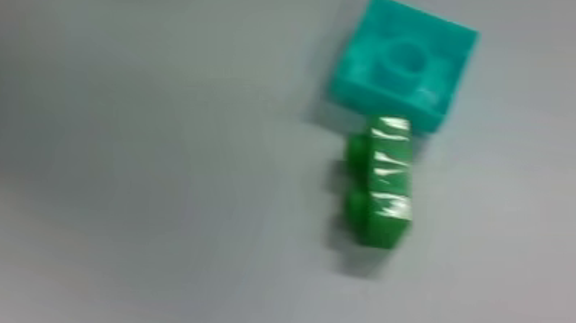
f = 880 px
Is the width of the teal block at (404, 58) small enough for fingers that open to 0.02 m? nope
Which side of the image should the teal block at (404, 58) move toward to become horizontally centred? left
